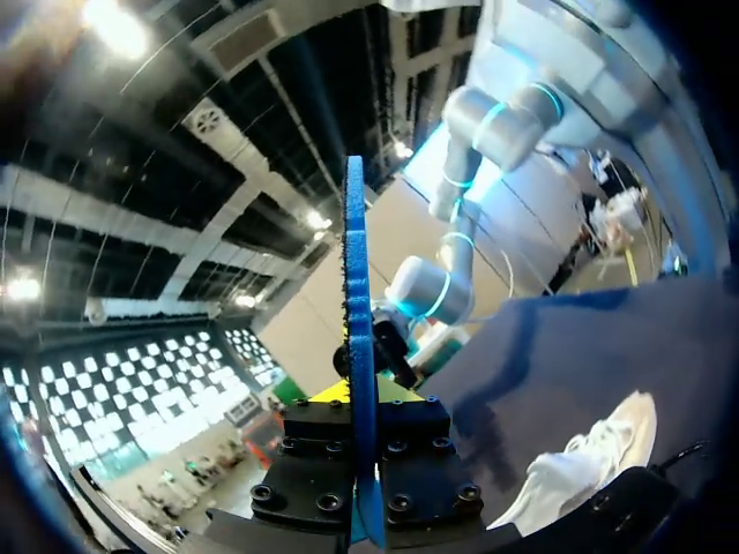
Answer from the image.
Pixel column 258, row 323 lies at roughly 28 ft from the camera.
The distance between the lens and pixel column 186, row 339 is 21 ft.
Between pixel column 238, row 372 and the insole at column 353, row 323, the more distant from the lens is pixel column 238, row 372.
Straight-line distance, the insole at column 353, row 323 to pixel column 258, row 323: 31 ft.
From the camera's viewpoint, the closer of pixel column 407, row 146 and pixel column 555, row 267 is pixel column 555, row 267.
For pixel column 191, row 113 versus pixel column 200, row 209, closer to the camera is pixel column 191, row 113.
The distance separating pixel column 407, row 146 and pixel column 191, row 113 is roughly 22 ft.
